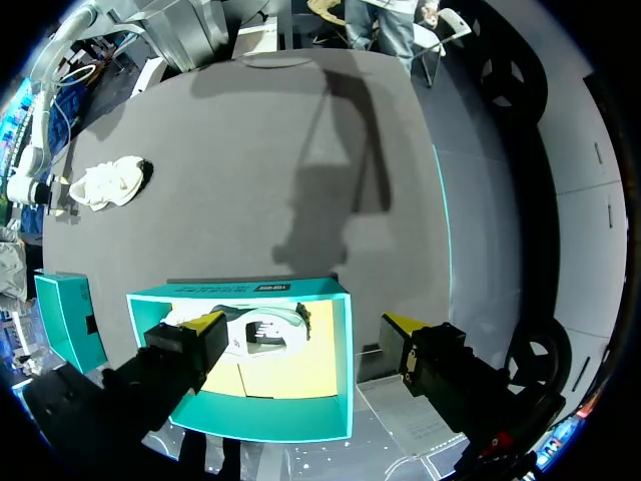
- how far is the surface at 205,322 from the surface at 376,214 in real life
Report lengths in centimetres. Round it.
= 38
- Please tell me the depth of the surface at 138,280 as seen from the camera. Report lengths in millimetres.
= 385
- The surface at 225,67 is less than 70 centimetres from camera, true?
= yes
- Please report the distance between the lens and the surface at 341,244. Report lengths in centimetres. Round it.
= 41
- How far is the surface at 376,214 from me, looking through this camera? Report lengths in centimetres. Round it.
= 42
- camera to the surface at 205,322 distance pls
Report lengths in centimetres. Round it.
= 9
